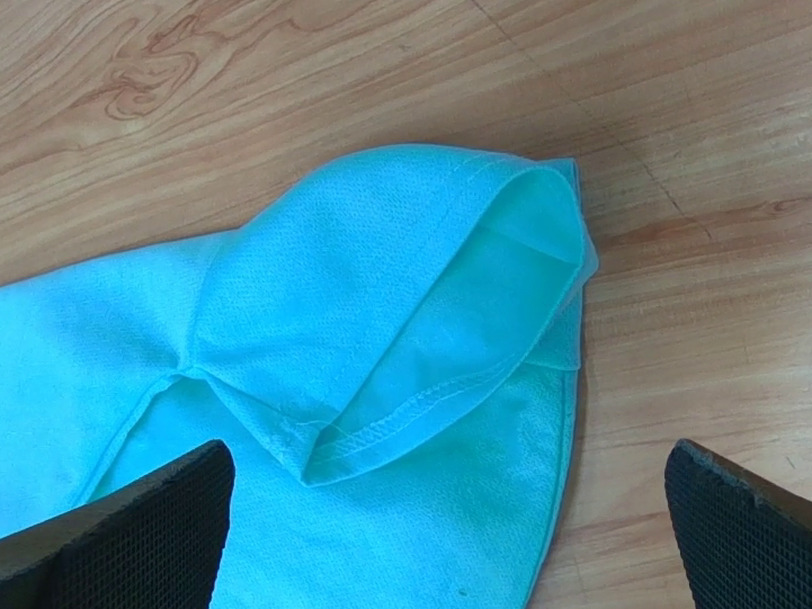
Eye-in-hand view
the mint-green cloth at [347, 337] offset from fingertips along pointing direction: 68 mm
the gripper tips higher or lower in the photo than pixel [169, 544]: higher
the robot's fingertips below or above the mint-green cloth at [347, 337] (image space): below
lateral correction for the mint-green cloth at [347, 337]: left
